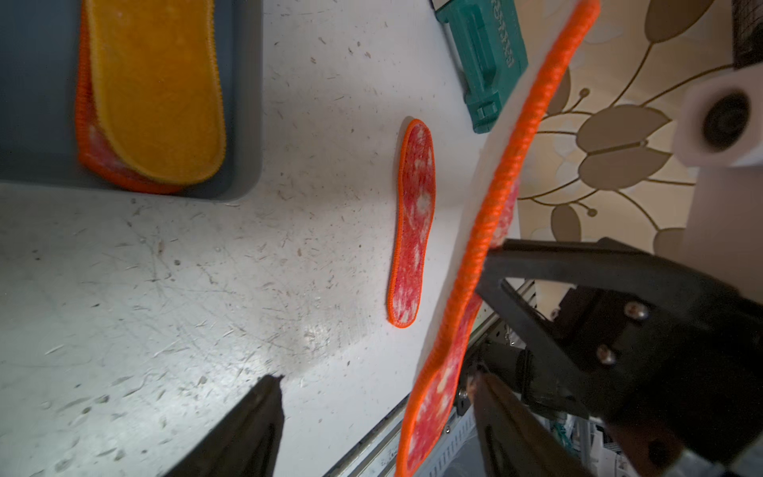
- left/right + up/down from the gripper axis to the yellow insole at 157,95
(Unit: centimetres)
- 13.0 cm left / 8.7 cm up.
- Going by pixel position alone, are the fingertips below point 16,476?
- No.
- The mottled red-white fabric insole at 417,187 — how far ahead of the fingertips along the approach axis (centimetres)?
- ~26.5 cm.
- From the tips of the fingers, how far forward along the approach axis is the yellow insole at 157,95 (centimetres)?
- ~11.1 cm.
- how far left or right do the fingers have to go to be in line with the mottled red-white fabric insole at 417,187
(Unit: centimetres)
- 4.7 cm right.
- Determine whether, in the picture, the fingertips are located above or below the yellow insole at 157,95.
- Below.
